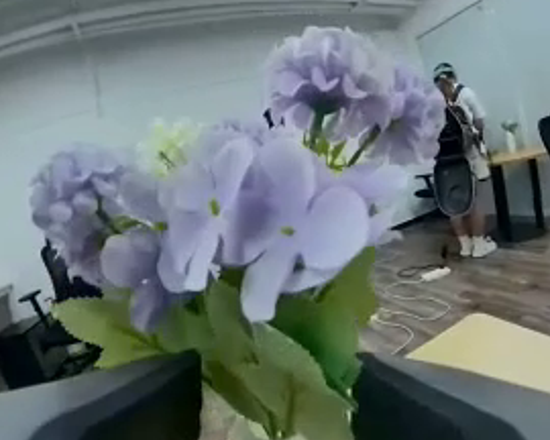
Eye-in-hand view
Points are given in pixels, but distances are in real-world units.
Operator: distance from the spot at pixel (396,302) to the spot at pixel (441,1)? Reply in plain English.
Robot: The distance is about 3.72 meters.
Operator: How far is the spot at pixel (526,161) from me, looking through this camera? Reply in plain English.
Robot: Estimated at 2.69 meters.
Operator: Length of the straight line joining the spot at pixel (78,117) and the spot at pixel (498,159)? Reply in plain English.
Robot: Close to 3.98 meters.
